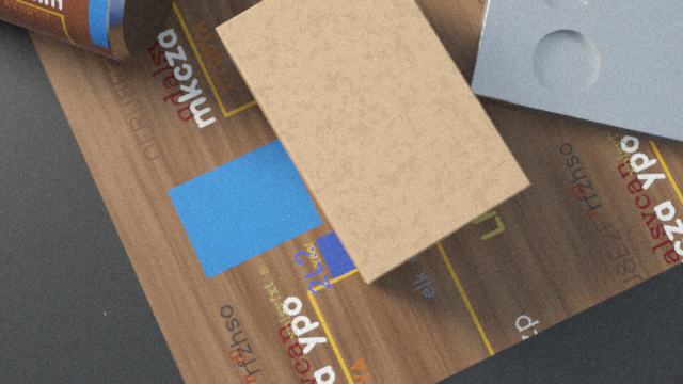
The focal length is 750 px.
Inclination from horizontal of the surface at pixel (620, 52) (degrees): 0
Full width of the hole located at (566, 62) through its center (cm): 3
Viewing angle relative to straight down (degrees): 6
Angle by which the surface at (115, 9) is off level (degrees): 55
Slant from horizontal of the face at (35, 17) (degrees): 68
